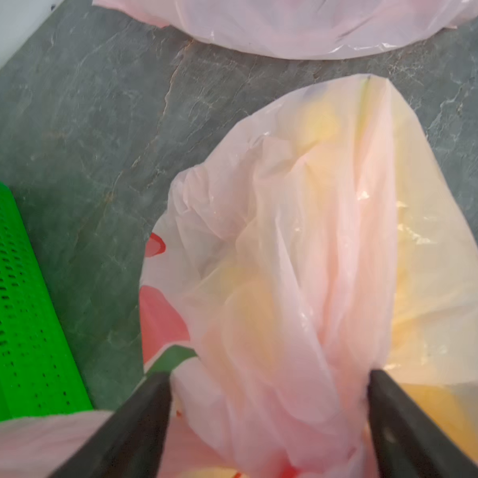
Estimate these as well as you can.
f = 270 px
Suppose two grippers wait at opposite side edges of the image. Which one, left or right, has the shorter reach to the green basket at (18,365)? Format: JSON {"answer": "left"}
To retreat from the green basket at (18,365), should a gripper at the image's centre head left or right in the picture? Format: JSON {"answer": "right"}
